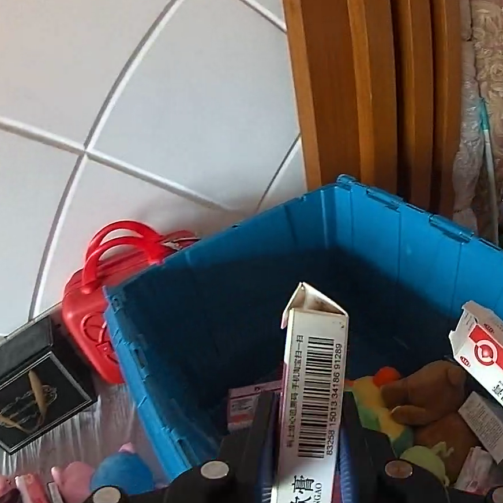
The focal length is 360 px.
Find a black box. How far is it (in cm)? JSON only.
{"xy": [32, 380], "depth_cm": 51.2}
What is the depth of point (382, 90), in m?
0.586
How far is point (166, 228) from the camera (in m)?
0.664
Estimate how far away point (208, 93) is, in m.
0.552
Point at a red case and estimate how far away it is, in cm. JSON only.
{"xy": [83, 297], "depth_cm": 52.8}
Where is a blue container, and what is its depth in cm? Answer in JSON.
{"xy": [195, 326], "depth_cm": 48.1}
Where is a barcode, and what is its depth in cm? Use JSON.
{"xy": [318, 368], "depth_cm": 11.0}
